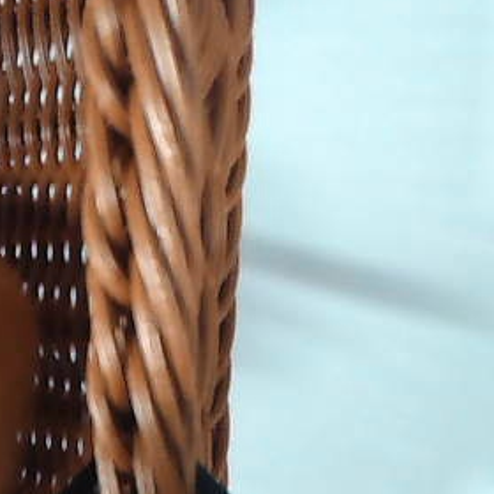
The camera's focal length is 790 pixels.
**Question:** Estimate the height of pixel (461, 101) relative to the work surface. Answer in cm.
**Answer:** About 0.0 centimetres.

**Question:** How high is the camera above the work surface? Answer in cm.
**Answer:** About 23.2 centimetres.

